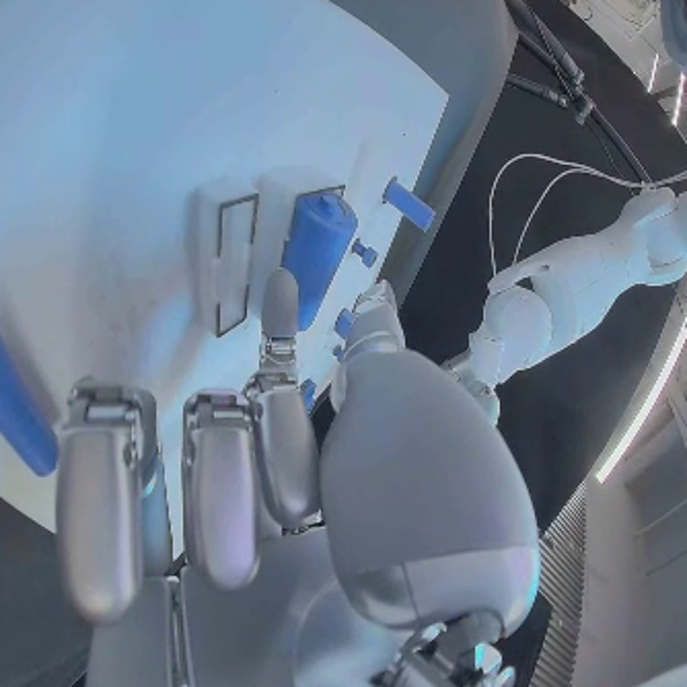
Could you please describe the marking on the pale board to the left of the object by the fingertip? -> It is a dark rectangular outline around a pale slot.
Give the depth of the point at [251, 303] relative to the camera. (Unit: centimetres) Reply in plain English. -> The camera depth at the point at [251, 303] is 13cm.
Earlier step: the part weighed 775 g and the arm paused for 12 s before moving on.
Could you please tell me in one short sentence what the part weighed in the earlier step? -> The part weighed 775 g.
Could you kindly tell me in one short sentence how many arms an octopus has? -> An octopus has eight arms.
Tell me how far into the scene the blue block seen at [315, 247] sits, measured from the camera. (Unit: centimetres) Reply in plain English. -> In camera coordinates, the blue block seen at [315, 247] has a depth of 12cm.
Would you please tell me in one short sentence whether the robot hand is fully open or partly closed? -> The hand is partly closed, with its fingers bent.
how far between the point at [196, 79] and the point at [95, 367]
(Unit: centimetres) Reply in plain English. -> The distance of the point at [196, 79] from the point at [95, 367] is about 9cm.
Say whether the point at [95, 367] sits closer to the lens than the point at [550, 169] does. (Y/N) -> Y
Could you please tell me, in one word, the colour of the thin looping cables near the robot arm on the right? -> White
